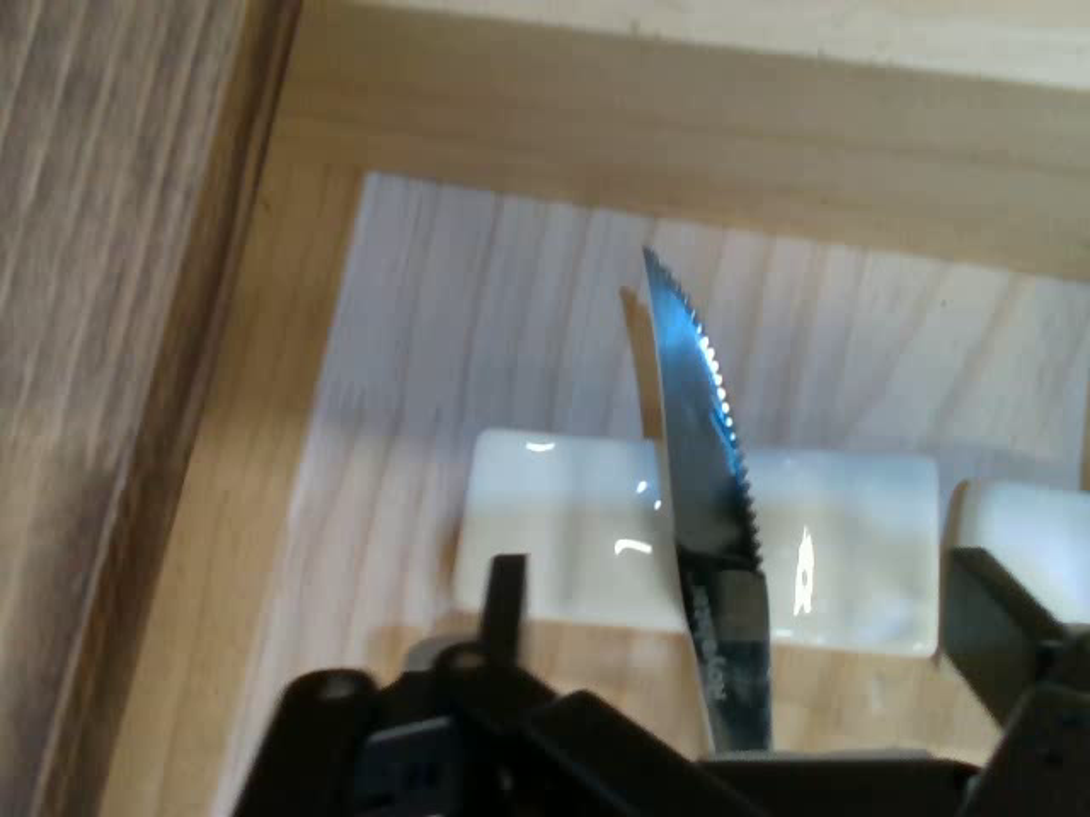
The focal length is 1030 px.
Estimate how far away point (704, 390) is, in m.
0.217
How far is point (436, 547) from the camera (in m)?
0.256
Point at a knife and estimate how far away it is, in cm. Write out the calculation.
Pixel: (724, 591)
Edge pixels: (673, 504), (747, 492)
Span in pixels = √((747 − 673)² + (504 − 492)²) = 75 px
True span ≈ 1.6 cm
Depth = focal length × true span / span in pixels = 1030 × 1.6 / 75 = 22.0 cm
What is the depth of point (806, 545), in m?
0.222
